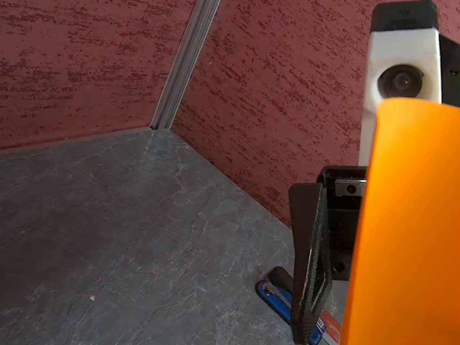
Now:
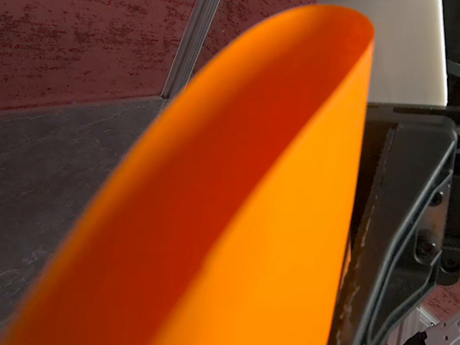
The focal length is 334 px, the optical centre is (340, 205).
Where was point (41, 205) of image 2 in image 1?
[40, 242]
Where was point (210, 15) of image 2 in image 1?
[197, 48]
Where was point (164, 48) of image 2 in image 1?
[153, 81]
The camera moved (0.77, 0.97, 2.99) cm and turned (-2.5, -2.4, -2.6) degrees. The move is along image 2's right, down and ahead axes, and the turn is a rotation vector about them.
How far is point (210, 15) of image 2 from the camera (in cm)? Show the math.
In image 1: (197, 48)
Lens distortion: small, but non-square pixels can throw off triangulation
Depth by eye ≈ 77.3 cm
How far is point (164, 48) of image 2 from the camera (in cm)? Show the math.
In image 1: (153, 81)
Lens distortion: small, but non-square pixels can throw off triangulation
Depth by eye ≈ 76.0 cm
